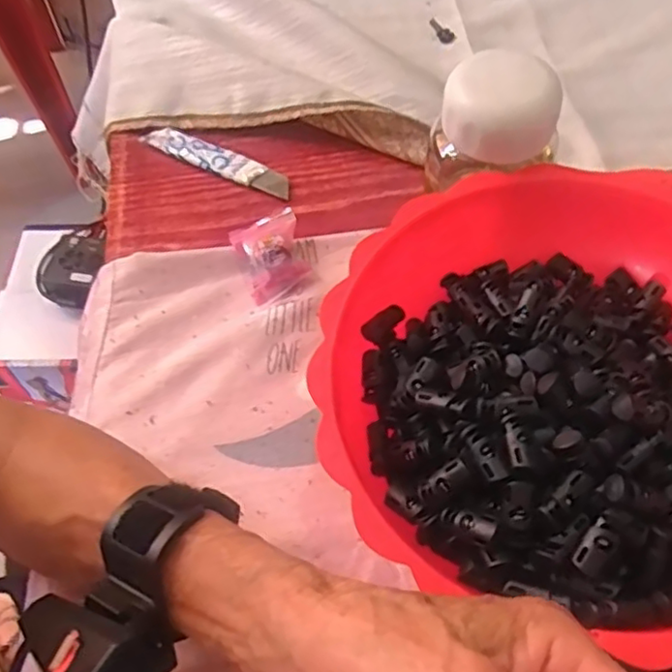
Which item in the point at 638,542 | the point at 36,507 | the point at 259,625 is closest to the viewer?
the point at 259,625

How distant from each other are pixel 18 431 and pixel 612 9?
0.549 m

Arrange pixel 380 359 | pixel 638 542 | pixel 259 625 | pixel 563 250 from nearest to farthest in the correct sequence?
pixel 259 625 < pixel 638 542 < pixel 380 359 < pixel 563 250

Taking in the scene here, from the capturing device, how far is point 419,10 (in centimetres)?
54.4

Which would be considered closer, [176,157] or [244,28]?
[176,157]

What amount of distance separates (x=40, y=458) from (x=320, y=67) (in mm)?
357

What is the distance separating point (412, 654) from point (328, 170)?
0.353 metres

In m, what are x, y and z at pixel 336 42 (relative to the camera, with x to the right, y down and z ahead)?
(0.001, -0.215, 0.495)

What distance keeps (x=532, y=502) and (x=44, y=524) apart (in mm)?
210

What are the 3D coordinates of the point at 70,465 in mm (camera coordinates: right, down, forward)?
(-120, 60, 292)

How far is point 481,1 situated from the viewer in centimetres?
54.7

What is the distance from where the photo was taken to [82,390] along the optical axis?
0.382 m

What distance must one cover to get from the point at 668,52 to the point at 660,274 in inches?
10.26

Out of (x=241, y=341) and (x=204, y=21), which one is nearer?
(x=241, y=341)

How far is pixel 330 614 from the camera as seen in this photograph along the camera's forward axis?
19.6cm

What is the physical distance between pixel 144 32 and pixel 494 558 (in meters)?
0.474

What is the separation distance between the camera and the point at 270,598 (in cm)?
21.3

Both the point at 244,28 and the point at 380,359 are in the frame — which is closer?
the point at 380,359

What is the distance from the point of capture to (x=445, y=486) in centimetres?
27.0

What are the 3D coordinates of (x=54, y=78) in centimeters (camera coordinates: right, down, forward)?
(-51.9, -46.8, 125.1)

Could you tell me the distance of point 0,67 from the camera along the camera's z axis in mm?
1242

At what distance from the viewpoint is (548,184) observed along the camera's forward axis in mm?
354

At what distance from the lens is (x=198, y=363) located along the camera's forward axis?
37.7cm
